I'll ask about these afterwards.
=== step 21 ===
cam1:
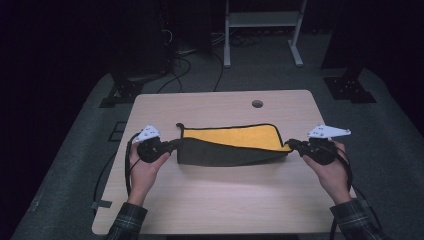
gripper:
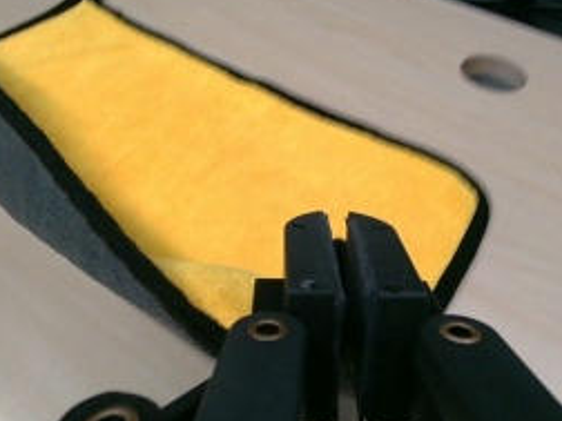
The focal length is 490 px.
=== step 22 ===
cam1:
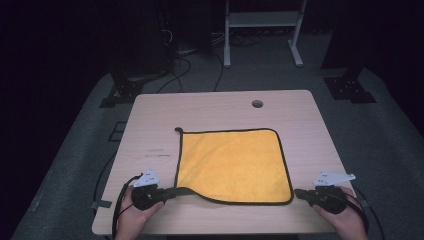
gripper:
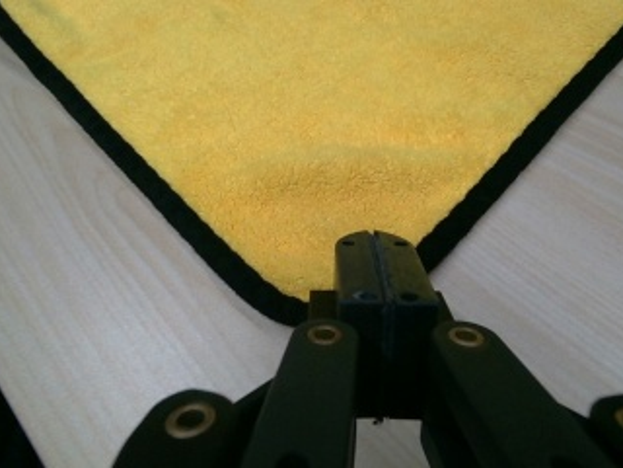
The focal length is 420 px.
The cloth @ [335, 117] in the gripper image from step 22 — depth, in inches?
~7.2 inches
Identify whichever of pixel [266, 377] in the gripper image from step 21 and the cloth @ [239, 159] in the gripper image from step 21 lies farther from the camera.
The cloth @ [239, 159] in the gripper image from step 21
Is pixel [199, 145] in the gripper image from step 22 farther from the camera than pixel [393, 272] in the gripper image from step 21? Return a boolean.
True
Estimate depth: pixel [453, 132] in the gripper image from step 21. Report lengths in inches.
~12.6 inches
